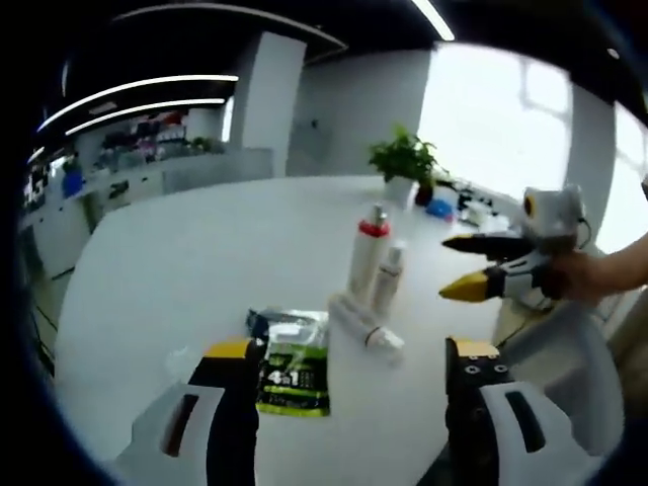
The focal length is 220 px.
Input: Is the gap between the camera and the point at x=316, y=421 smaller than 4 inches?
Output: no
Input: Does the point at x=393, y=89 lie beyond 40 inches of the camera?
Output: yes
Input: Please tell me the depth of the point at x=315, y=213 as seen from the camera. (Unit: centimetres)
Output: 69.2 centimetres
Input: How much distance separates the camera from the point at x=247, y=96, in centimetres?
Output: 186.8 centimetres
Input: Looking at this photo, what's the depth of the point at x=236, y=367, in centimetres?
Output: 7.3 centimetres
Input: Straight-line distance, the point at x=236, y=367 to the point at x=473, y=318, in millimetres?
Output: 395 millimetres
